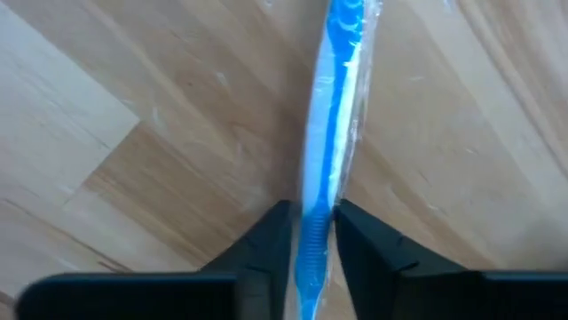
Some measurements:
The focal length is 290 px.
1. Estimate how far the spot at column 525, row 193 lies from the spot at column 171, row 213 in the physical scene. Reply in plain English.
About 6.1in, straight-line.
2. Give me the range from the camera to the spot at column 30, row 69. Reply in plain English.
Roughly 3.4in from the viewpoint.
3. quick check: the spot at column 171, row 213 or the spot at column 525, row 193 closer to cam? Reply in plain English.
The closer one is the spot at column 171, row 213.
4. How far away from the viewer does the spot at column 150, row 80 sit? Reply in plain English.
Maybe 3.7in.
